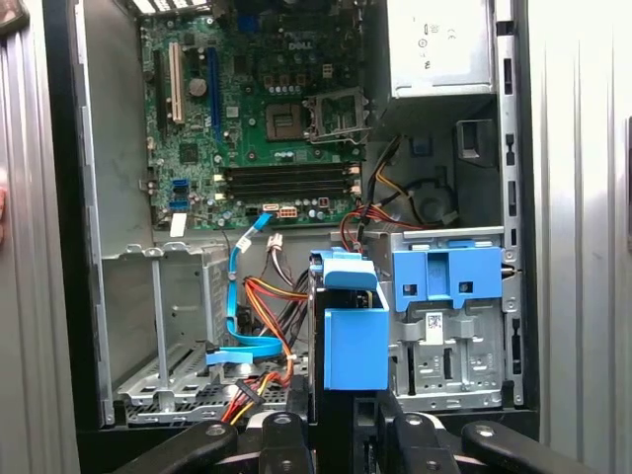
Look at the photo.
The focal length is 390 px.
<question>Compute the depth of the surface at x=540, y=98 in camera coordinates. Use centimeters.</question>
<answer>The camera is 45.7 cm from the surface at x=540, y=98.</answer>
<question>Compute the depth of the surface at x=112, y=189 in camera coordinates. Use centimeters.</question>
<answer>The camera is 36.9 cm from the surface at x=112, y=189.</answer>
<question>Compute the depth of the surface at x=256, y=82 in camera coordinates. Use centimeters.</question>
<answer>The camera is 43.7 cm from the surface at x=256, y=82.</answer>
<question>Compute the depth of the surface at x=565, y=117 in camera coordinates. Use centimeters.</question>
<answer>The camera is 45.8 cm from the surface at x=565, y=117.</answer>
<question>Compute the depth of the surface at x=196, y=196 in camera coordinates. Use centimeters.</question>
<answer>The camera is 43.6 cm from the surface at x=196, y=196.</answer>
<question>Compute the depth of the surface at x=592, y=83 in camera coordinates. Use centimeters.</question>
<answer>The camera is 45.7 cm from the surface at x=592, y=83.</answer>
